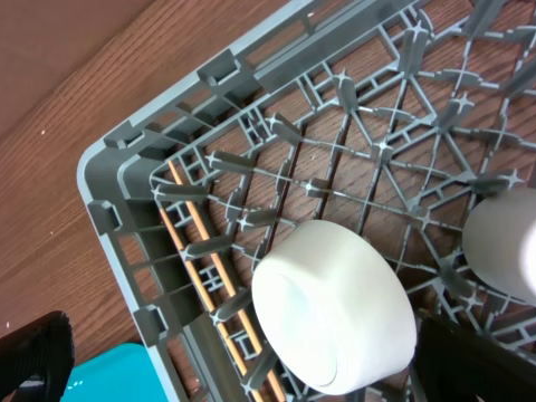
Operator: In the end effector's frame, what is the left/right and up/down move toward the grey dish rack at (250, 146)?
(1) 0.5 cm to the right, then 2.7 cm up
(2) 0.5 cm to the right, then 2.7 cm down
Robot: 2
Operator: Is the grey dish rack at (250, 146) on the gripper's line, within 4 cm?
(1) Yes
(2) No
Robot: 1
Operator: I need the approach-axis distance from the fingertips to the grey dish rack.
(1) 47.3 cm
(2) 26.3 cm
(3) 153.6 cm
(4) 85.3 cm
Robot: 2
